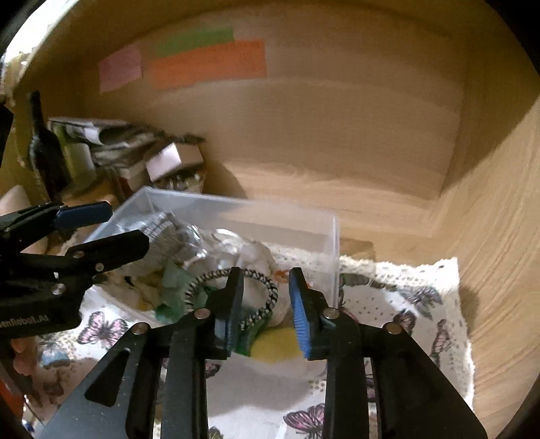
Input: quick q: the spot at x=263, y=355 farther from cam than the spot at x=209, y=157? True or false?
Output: False
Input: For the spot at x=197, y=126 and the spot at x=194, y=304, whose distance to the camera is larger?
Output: The spot at x=197, y=126, it's more distant.
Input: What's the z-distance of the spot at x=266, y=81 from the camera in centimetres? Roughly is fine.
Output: About 25 cm from the camera.
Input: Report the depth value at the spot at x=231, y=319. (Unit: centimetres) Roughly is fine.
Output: Its depth is about 8 cm.
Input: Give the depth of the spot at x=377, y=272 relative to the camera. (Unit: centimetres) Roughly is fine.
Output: Around 23 cm.
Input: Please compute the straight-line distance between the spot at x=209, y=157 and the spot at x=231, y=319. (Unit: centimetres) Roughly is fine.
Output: 32 cm
